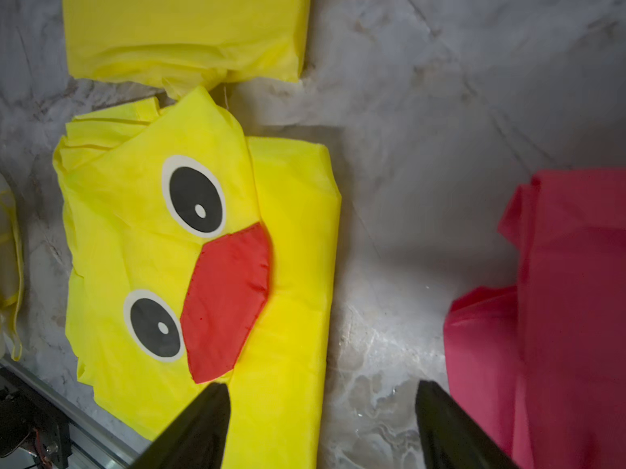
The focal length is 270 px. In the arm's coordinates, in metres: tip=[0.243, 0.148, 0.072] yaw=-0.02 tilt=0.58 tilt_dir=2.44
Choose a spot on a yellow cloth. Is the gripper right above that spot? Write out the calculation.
Yellow cloth: at (174, 46)
Where the gripper would land: (377, 328)
Offset right in the picture ≈ -0.127 m
Offset up in the picture ≈ 0.154 m
Picture right, in the arm's axes = (cos(yaw), sin(yaw)) = (cos(-0.02), sin(-0.02)) = (1.000, -0.020)
Picture up, in the arm's axes = (-sin(yaw), cos(yaw)) = (0.020, 1.000)
Move = offset right × picture right + offset up × picture up = -0.127 × (1.000, -0.020) + 0.154 × (0.020, 1.000) = (-0.124, 0.157) m
Goal = tip + move = (0.243, 0.148) + (-0.124, 0.157) = (0.119, 0.305) m
Distance to move = √((-0.124)² + 0.157²) = 0.200 m
Lined up (within 0.02 m)? 0.200 ≥ 0.02, so no
